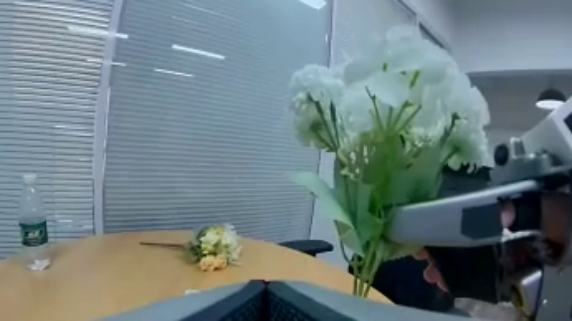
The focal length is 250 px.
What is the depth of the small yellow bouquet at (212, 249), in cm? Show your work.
Real size ≈ 13.9 cm
Edges: (192, 259), (237, 237)
Size in pixels = √((237 − 192)² + (259 − 237)²) = 50 px
Depth = focal length × real size / size in pixels = 250 × 13.9 / 50 = 69.5 cm
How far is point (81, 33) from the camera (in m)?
0.723
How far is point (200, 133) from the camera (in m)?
1.024
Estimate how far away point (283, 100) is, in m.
1.232
